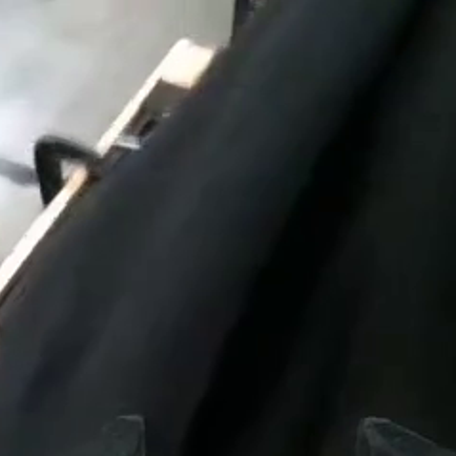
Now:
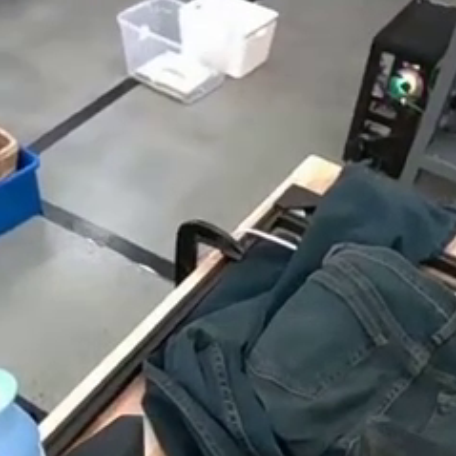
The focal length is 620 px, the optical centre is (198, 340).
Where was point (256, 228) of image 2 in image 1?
[124, 136]
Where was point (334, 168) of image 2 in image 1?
[204, 55]
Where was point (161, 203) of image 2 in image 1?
[41, 113]
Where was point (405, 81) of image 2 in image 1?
out of view
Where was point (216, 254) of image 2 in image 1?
[80, 174]
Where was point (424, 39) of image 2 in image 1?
out of view
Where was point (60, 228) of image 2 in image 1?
out of view
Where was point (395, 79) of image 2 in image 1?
out of view
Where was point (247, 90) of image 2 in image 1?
out of view
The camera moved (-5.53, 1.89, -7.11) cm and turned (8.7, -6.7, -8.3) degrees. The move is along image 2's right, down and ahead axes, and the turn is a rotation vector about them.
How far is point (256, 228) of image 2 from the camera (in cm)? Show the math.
Match in image 1: (124, 136)
Lens distortion: small
With the camera's turn undone = (124, 136) rotated by (-8.7, 6.7, 8.3) degrees = (220, 234)
Shift in x = 220 - 256 = -36 px
Pixels from centre = 220 - 198 = 22 px
Depth = (focal length * move right - pixels from centre * move ahead) / shift = (620 * (-5.53) - 22 * (-7.11)) / (-36) = (-3428.6 - (-156.42)) / (-36) = -3272.18 / (-36) = 90.9 cm
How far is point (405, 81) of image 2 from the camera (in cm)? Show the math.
Match in image 1: out of view, so can't triangulate
Depth: about 228.7 cm
